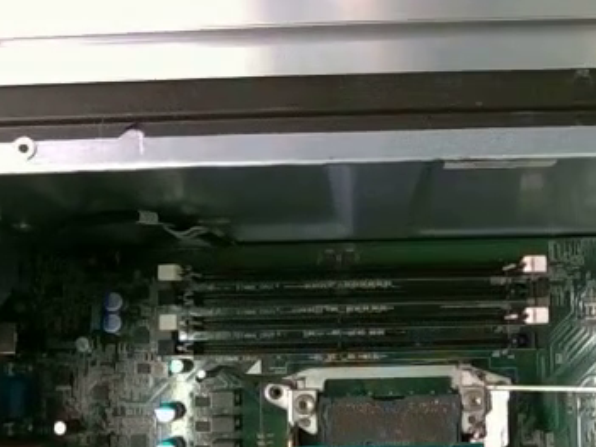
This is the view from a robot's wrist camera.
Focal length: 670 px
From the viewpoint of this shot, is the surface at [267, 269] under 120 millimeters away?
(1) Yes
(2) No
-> 2
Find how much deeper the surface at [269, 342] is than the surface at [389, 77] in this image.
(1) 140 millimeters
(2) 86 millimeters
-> 1
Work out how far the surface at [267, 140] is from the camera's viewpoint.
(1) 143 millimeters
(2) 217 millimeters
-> 1
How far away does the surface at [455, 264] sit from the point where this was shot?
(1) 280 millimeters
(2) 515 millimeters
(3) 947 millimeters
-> 1
